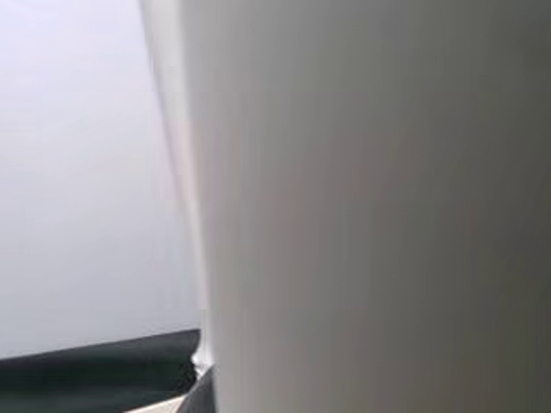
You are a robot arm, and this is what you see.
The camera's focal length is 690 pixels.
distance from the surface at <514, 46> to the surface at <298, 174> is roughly 0.8 in
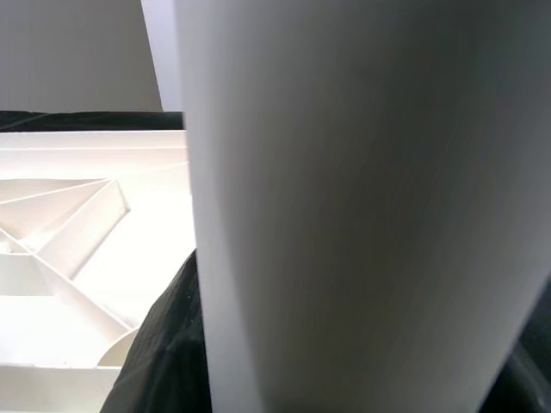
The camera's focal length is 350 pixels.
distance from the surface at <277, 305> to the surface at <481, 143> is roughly 1.6 in
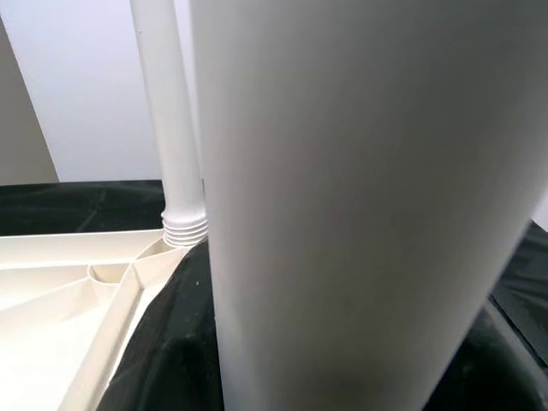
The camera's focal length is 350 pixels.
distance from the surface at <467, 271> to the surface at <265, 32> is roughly 1.8 in
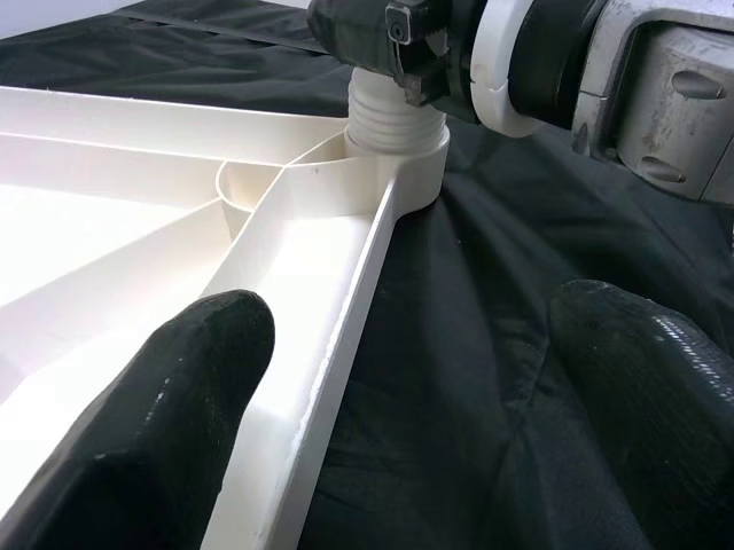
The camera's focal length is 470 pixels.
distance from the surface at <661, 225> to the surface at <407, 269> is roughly 5.4 in
